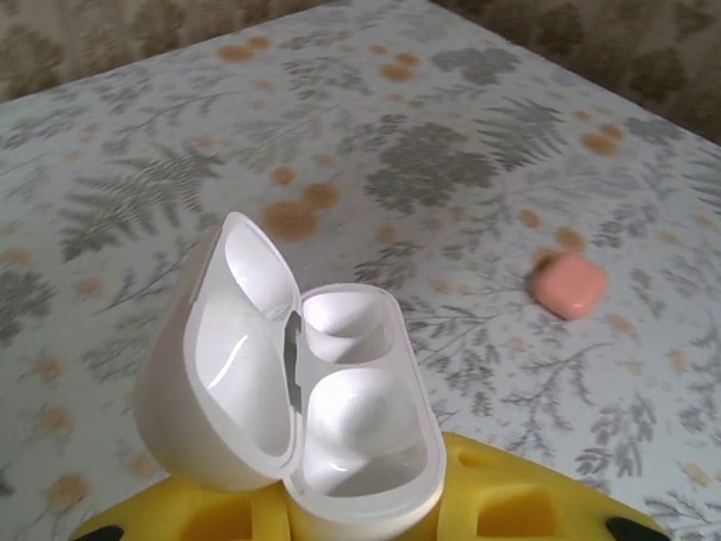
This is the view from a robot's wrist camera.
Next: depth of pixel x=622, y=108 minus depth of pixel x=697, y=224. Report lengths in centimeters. About 13.6 cm further away.
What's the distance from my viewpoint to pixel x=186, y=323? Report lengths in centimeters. Looks like 6.4 cm.
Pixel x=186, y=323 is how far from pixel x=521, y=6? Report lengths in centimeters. roughly 82.7 cm
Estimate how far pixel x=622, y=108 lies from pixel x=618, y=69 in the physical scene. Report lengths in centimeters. About 9.5 cm, straight-line.
